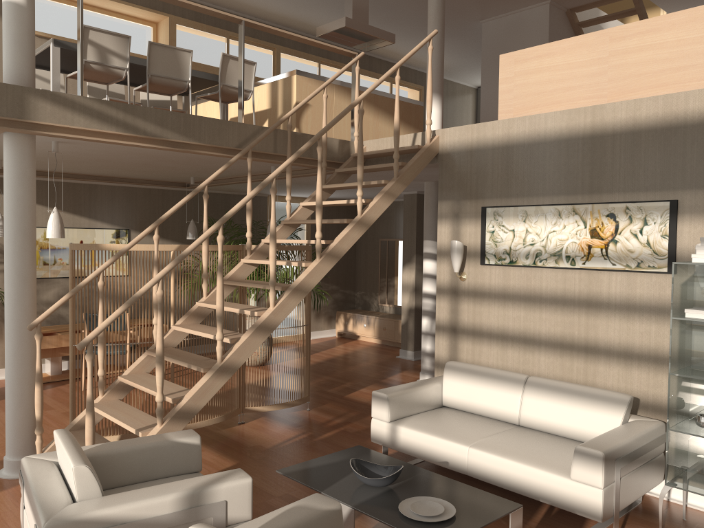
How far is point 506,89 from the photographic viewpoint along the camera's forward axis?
517 centimetres

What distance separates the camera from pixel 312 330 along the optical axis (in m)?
10.4

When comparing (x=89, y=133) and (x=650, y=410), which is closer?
(x=650, y=410)

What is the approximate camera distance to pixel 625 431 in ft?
12.0

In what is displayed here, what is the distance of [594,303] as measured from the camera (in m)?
4.44

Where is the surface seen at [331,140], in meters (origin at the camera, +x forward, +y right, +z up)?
(6.00, -0.20, 1.21)

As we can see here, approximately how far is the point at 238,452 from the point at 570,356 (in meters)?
2.68

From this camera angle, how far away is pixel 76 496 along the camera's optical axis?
260 centimetres

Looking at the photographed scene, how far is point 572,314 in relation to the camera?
15.0 ft

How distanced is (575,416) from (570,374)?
594mm

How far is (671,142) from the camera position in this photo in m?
4.04

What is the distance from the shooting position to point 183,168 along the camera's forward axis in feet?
22.6

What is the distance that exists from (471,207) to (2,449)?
4280 mm

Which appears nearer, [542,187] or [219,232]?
[219,232]

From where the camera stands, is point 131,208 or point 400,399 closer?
point 400,399

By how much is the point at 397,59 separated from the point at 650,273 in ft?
27.4

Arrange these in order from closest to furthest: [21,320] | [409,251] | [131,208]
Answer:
[21,320], [131,208], [409,251]

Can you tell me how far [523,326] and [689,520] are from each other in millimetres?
1707

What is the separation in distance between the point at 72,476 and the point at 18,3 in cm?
330

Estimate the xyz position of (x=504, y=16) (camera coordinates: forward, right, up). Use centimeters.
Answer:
(911, 228, 369)

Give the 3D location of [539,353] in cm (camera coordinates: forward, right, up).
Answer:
(477, 147, -70)

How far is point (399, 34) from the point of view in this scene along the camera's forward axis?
32.9 feet

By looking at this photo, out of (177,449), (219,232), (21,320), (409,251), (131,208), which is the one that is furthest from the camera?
(409,251)
